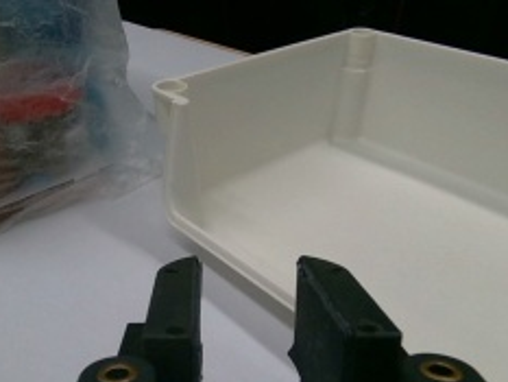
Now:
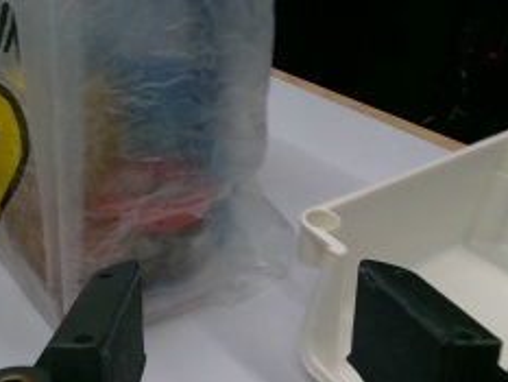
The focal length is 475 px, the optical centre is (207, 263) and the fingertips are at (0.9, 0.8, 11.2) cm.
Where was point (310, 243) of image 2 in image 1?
[162, 105]
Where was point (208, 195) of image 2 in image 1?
[69, 78]
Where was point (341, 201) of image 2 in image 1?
[190, 75]
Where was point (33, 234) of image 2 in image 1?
out of view
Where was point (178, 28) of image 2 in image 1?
out of view
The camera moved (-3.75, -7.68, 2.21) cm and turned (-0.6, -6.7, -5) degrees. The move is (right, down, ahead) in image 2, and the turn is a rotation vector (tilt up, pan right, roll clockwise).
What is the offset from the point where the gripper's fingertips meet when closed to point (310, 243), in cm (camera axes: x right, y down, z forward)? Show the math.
In image 1: (162, 105)
Lens distortion: small
Corrected for the turn = (162, 105) rotated by (0.6, 6.7, 5) degrees = (232, 99)
Parallax in y = 99 - 243 = -144 px
Pixels from centre = 99 - 263 = -164 px
Depth = (focal length * move down - pixels from centre * move ahead) / parallax = (475 * (-7.68) - (-164) * 2.21) / (-144) = (-3648 - (-362.44)) / (-144) = -3285.56 / (-144) = 22.8 cm
Right of the camera = (x - centre x) * depth / focal length = (310 - 207) * 22.8 / 475 = 4.9 cm
Down from the camera = (y - centre y) * depth / focal length = (243 - 263) * 22.8 / 475 = -1.0 cm
Offset = (right, down, depth) - fingertips = (4.9, -1.0, 22.8) - (0.9, 0.8, 11.2) = (4.0, -1.8, 11.6) cm
Would closing now pinch that exact spot? no
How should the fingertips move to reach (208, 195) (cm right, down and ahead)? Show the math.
In image 1: (69, 78)
Lens distortion: small
Corrected for the turn = (69, 78) rotated by (0.6, 6.7, 5) degrees = (143, 68)
Parallax in y = 68 - 195 = -127 px
Pixels from centre = 68 - 263 = -195 px
Depth = (focal length * move down - pixels from centre * move ahead) / parallax = (475 * (-7.68) - (-195) * 2.21) / (-127) = (-3648 - (-430.95)) / (-127) = -3217.05 / (-127) = 25.3 cm
Right of the camera = (x - centre x) * depth / focal length = (208 - 207) * 25.3 / 475 = 0.1 cm
Down from the camera = (y - centre y) * depth / focal length = (195 - 263) * 25.3 / 475 = -3.6 cm
Offset = (right, down, depth) - fingertips = (0.1, -3.6, 25.3) - (0.9, 0.8, 11.2) = (-0.8, -4.4, 14.1) cm
Would closing now pinch that exact spot? no
